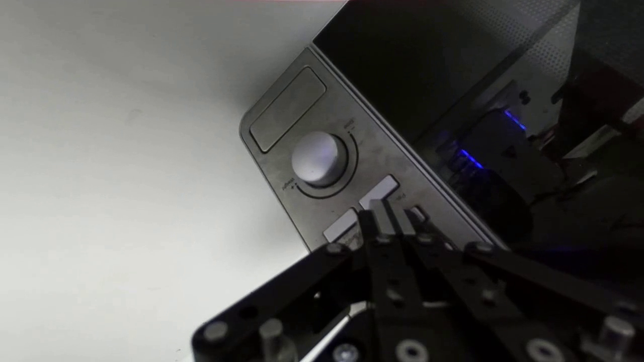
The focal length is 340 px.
Please report the distance between the lens and the pale button at <377, 192>. Measure in inches. A rough figure will do.
7

I need to know which is nearer the camera, the point at <274, 18> or the point at <501, 67>.
point at <501, 67>

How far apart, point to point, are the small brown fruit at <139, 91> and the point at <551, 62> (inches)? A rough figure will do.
not visible

Compute the norm of the vector from the point at <529, 123> to the point at <77, 165>. Measure in inches. A rough figure will do.
10

Locate the round knob with one point.
<317, 158>

